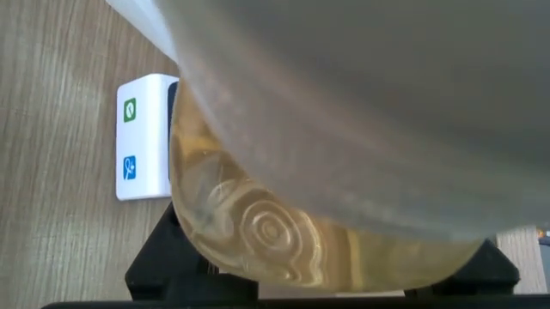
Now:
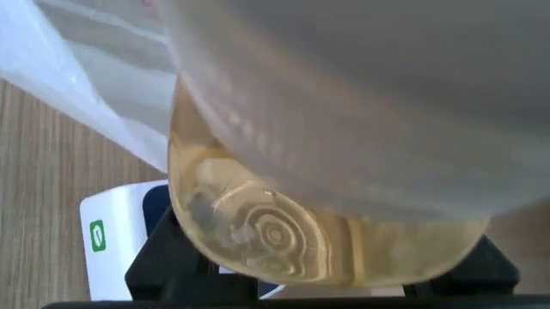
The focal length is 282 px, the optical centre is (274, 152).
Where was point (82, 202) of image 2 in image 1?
[119, 87]
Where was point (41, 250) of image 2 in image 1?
[87, 112]
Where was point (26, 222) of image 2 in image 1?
[80, 90]
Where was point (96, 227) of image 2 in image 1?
[129, 103]
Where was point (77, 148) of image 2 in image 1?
[121, 48]
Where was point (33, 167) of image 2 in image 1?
[88, 53]
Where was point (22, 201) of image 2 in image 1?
[79, 74]
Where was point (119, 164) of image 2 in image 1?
[148, 70]
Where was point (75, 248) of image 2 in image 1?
[109, 120]
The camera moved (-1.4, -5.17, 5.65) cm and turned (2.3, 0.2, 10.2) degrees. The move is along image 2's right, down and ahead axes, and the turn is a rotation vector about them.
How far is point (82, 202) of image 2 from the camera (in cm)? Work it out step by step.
In image 1: (119, 87)
Lens distortion: small
Corrected for the turn = (119, 87) rotated by (-2.3, -0.2, -10.2) degrees = (111, 127)
Shift in y = 127 - 202 = -75 px
Pixels from centre = 127 - 152 = -25 px
Depth = (focal length · move down - pixels from centre · move ahead) / shift = (282 · (-5.17) - (-25) · 5.65) / (-75) = (-1457.94 - (-141.25)) / (-75) = -1316.69 / (-75) = 17.6 cm
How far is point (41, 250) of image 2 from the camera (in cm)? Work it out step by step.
In image 1: (87, 112)
Lens distortion: small
Corrected for the turn = (87, 112) rotated by (-2.3, -0.2, -10.2) degrees = (83, 157)
Shift in y = 157 - 250 = -93 px
Pixels from centre = 157 - 152 = 5 px
Depth = (focal length · move down - pixels from centre · move ahead) / shift = (282 · (-5.17) - 5 · 5.65) / (-93) = (-1457.94 - 28.25) / (-93) = -1486.19 / (-93) = 16.0 cm
